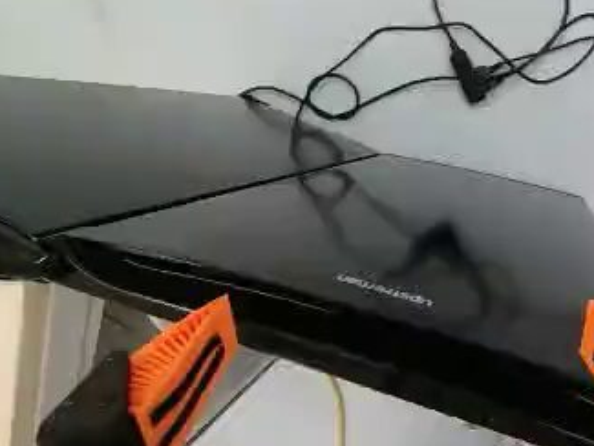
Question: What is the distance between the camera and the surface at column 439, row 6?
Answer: about 91.8cm

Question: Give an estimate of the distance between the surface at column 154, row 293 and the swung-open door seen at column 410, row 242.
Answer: about 21.8cm

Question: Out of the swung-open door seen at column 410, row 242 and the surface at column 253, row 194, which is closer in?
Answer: the swung-open door seen at column 410, row 242

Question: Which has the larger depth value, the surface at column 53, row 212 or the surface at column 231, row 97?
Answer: the surface at column 231, row 97

